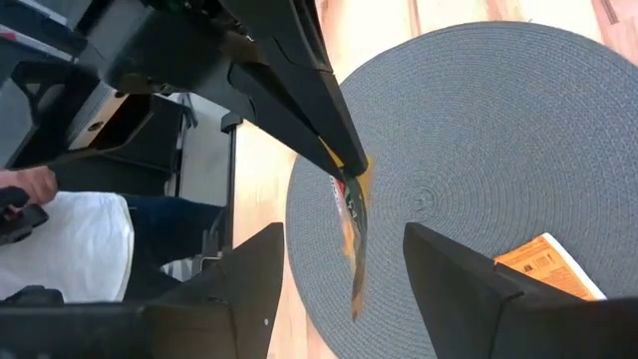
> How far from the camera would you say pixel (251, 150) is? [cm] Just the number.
52.0
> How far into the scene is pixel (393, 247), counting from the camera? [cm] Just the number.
32.8
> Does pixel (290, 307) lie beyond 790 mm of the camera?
no
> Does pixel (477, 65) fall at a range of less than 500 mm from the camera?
yes
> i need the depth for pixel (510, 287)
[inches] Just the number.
2.5
